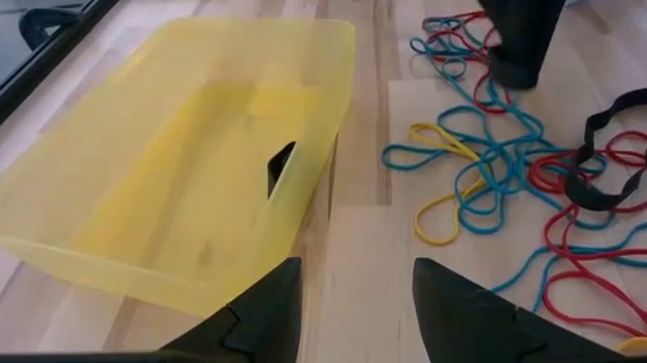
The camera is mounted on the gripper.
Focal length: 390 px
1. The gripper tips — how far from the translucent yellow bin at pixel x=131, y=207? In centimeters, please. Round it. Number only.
26
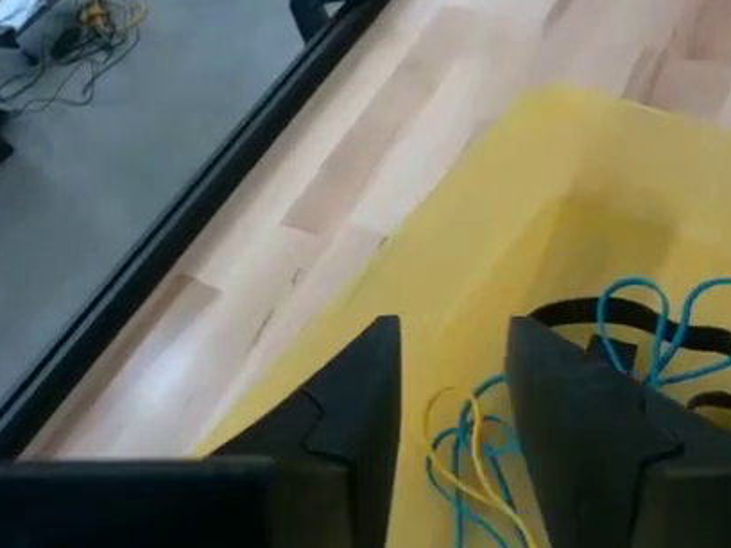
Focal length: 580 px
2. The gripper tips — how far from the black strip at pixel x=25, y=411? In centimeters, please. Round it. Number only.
31
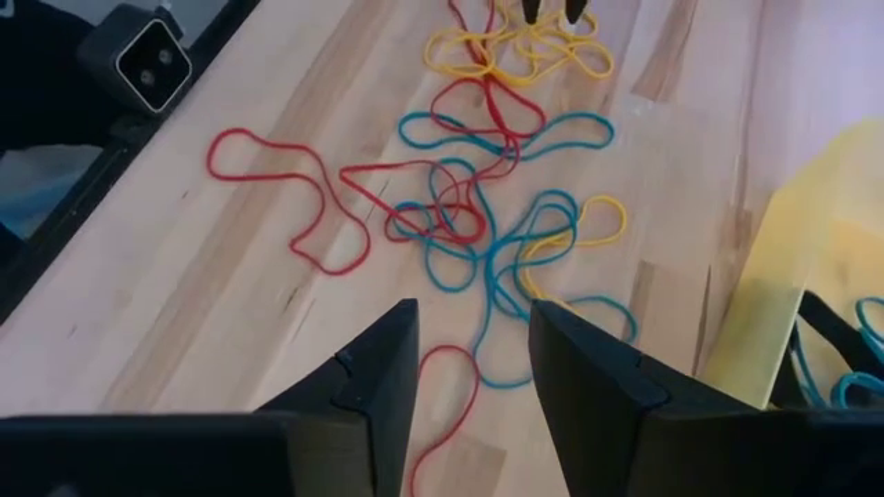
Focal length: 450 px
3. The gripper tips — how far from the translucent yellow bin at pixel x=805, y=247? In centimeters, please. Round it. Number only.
21
